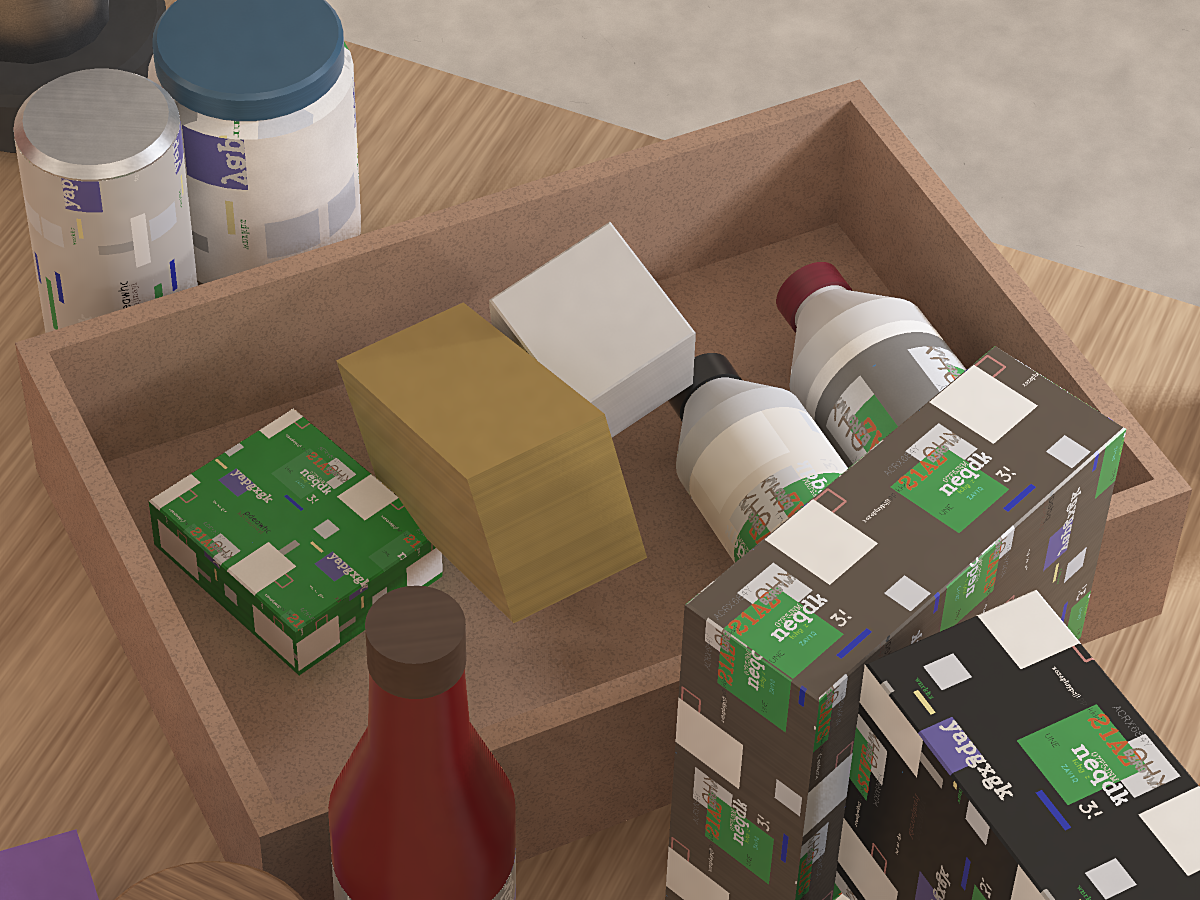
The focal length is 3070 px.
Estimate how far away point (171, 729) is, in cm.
115.2
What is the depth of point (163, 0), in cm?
141.6
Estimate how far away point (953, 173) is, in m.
2.337
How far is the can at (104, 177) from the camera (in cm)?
124.1
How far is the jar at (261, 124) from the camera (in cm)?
129.1
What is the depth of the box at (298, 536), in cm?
121.6
